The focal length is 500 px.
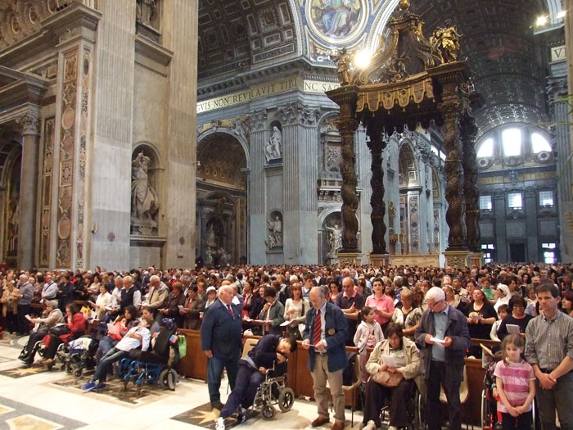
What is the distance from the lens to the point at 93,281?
36.6ft

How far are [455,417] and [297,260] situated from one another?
805 inches

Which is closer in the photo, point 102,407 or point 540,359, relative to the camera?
point 540,359

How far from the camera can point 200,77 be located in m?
30.5

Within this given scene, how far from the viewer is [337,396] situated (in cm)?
504

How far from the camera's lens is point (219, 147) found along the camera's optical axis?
3072cm

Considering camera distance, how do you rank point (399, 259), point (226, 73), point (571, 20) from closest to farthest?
point (571, 20)
point (399, 259)
point (226, 73)

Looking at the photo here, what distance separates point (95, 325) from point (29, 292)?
323 cm

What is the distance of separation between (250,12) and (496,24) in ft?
51.2

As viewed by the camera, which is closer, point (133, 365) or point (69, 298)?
point (133, 365)

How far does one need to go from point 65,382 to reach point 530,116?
4870 cm

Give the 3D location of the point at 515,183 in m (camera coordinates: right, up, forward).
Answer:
(22.01, 2.99, 48.06)

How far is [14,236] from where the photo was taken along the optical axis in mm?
17422

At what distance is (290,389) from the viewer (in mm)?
5762

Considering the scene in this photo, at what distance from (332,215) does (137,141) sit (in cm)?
1342

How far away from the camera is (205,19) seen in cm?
2800

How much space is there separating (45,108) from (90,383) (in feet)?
36.0

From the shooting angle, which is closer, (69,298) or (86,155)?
(69,298)

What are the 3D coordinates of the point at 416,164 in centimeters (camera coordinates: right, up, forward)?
(868, 340, 3344)

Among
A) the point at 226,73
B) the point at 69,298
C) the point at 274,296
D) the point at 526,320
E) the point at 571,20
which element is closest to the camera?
the point at 526,320

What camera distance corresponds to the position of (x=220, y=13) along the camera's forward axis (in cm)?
2744

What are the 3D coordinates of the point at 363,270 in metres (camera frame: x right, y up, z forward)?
(2.12, -1.54, 13.86)

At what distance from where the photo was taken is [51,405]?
591cm
